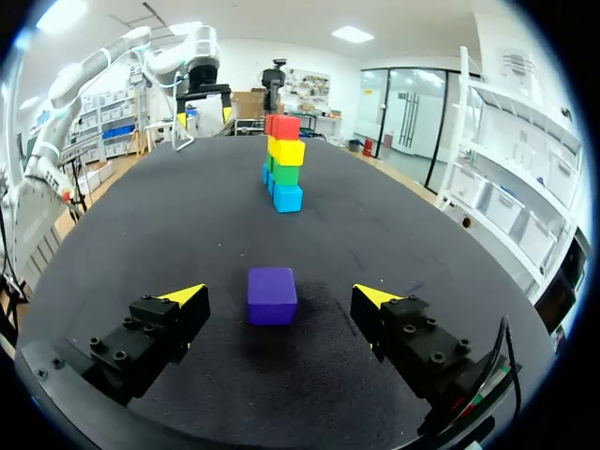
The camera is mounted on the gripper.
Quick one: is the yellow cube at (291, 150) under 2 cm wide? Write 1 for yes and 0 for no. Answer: 0
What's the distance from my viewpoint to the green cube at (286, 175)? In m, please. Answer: 0.253 m
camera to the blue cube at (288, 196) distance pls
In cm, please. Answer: 25.0 cm
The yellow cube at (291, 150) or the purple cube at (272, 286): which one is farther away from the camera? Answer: The yellow cube
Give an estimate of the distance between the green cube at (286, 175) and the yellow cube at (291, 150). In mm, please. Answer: 35 mm
